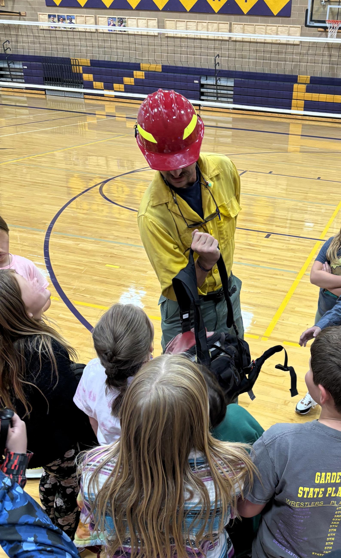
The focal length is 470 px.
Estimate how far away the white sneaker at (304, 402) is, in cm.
302.7
